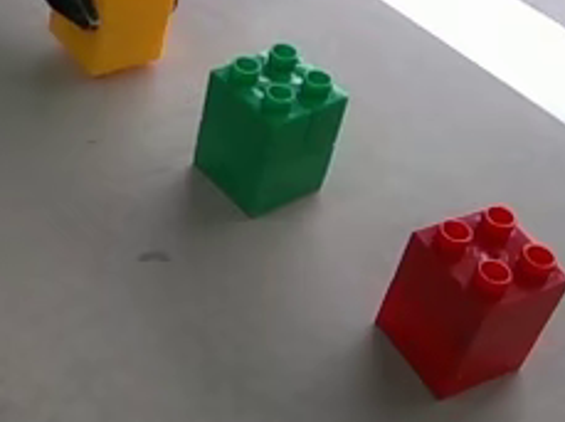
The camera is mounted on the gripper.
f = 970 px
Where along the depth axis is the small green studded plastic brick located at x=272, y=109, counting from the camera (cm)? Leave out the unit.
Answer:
27.3
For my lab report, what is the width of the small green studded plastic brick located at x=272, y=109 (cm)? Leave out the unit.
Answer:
3.9
